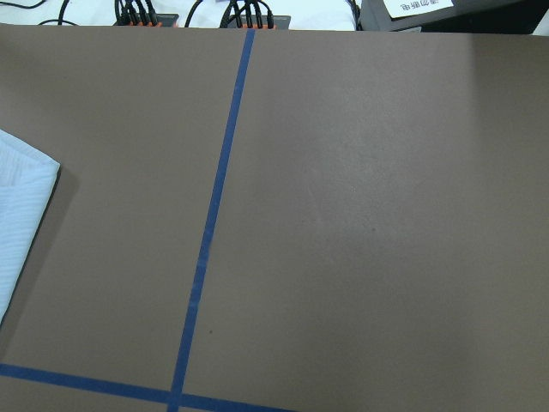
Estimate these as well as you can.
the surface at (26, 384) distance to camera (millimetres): 351
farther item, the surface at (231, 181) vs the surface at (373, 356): surface at (231, 181)
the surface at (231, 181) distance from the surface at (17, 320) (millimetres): 241
